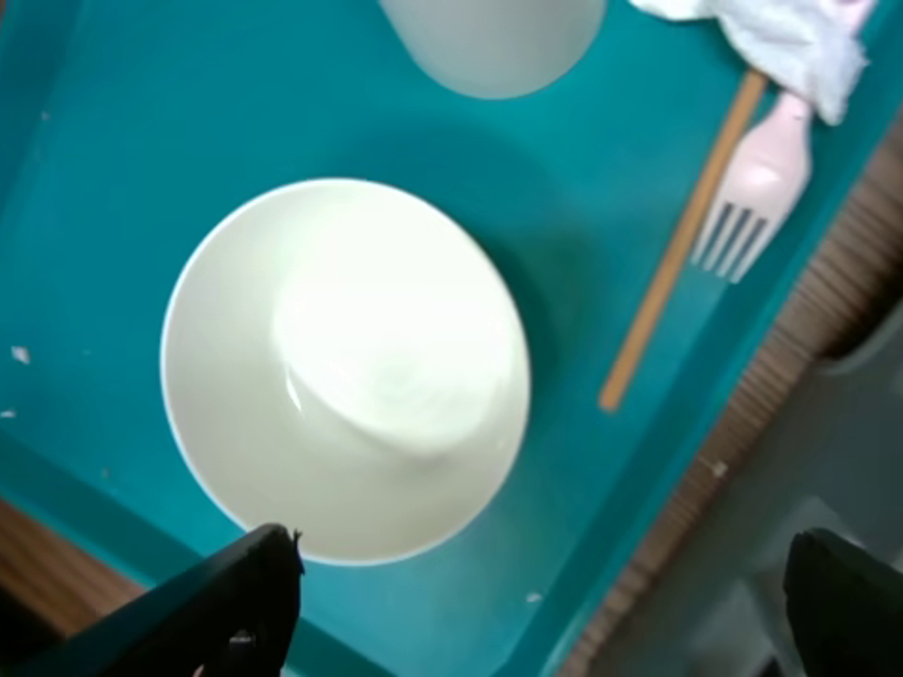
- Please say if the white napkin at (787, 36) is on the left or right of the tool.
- right
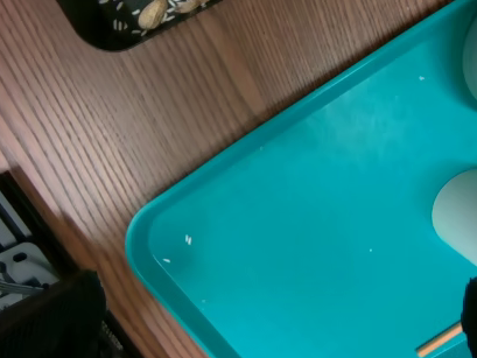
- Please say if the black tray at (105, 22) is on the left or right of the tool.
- left
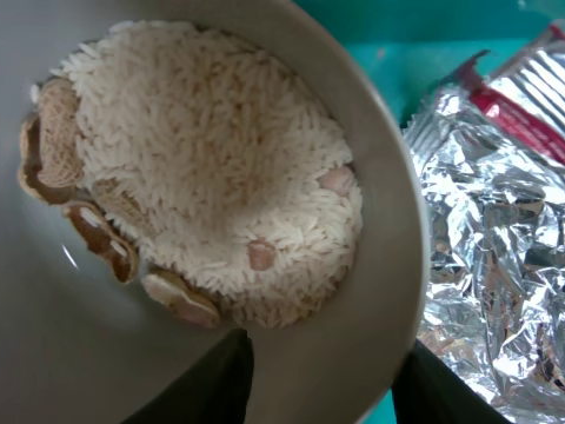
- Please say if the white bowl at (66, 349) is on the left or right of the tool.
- left
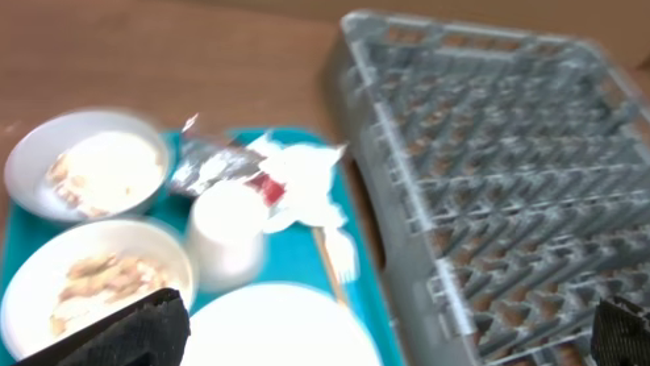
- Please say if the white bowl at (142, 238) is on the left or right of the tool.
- left
